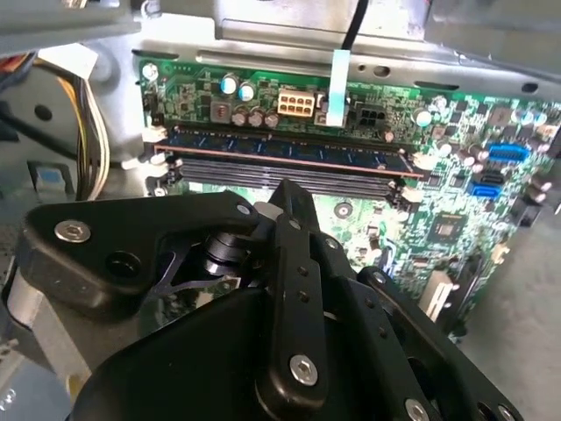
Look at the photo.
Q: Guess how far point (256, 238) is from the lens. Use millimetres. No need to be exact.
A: about 109 mm
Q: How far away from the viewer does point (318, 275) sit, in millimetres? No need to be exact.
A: about 94 mm
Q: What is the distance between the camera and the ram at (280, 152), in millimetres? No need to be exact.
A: about 177 mm
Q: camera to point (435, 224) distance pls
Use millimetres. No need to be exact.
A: about 229 mm
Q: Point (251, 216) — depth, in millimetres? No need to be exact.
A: about 111 mm
